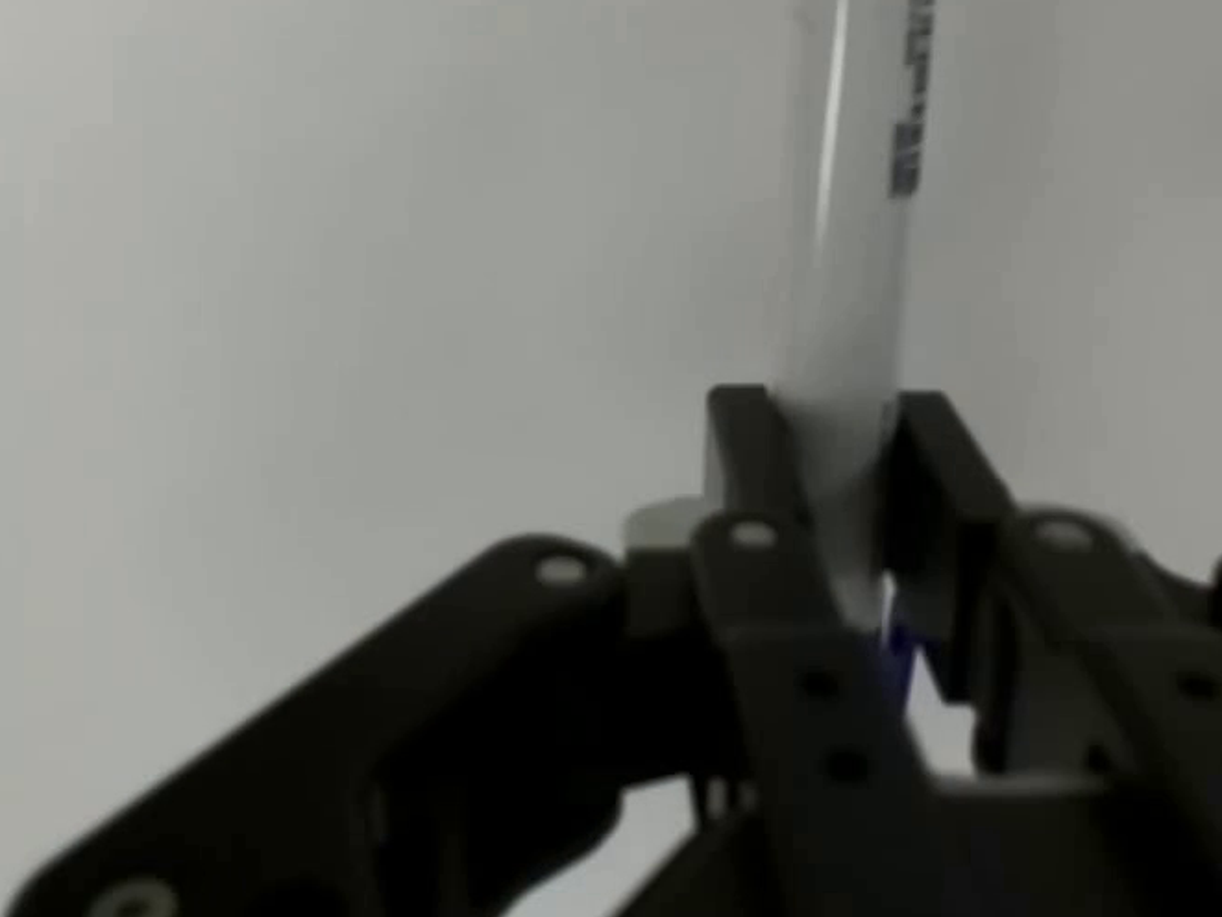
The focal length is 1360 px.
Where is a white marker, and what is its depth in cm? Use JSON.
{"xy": [860, 63], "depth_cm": 15.7}
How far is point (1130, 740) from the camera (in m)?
0.093
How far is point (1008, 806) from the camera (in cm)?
9.5
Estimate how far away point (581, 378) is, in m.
0.321
